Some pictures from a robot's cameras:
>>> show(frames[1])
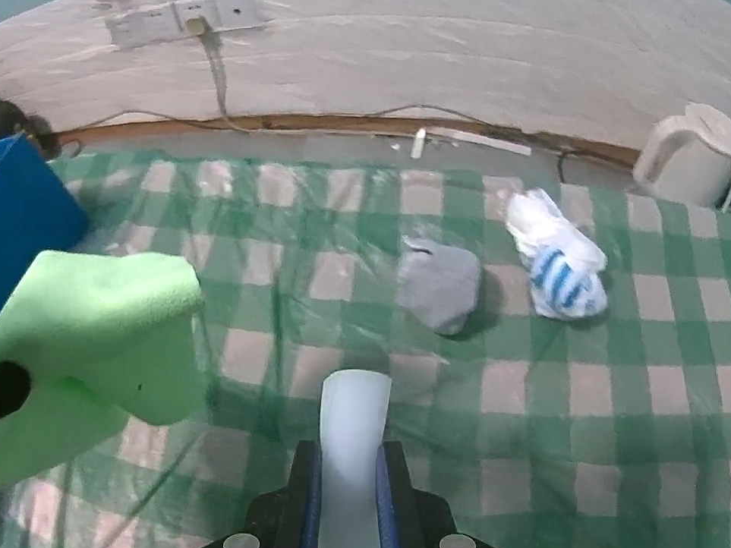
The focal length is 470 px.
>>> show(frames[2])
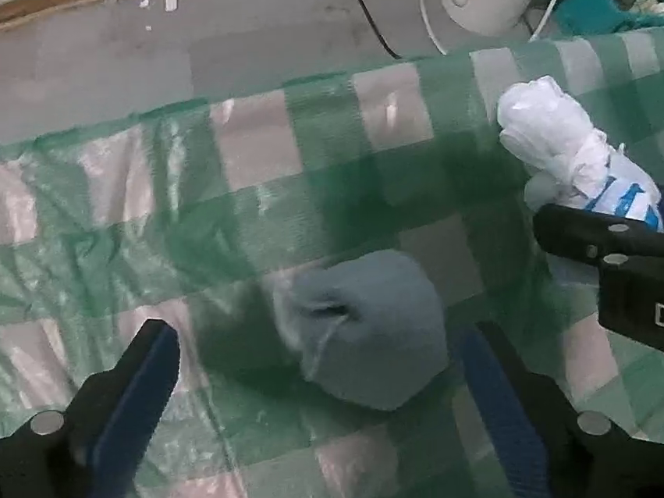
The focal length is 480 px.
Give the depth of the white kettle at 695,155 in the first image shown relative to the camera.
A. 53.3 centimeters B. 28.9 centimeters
A
